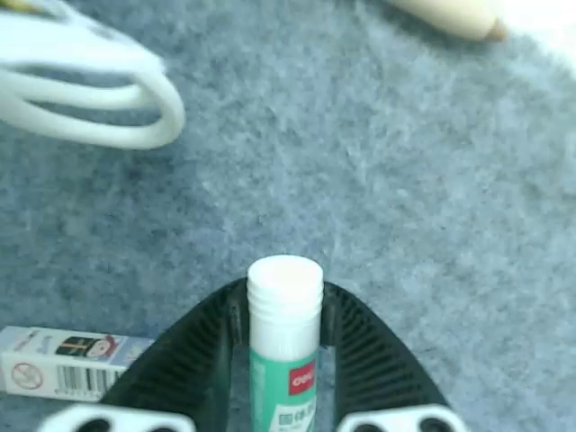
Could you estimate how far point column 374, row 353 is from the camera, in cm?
~9.5cm
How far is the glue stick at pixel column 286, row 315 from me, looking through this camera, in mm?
~110mm
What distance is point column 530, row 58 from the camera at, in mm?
~119mm
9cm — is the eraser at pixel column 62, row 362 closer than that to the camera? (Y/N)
N
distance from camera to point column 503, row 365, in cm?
~14.4cm
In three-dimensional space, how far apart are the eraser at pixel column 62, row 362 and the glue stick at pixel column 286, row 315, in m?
~0.075m
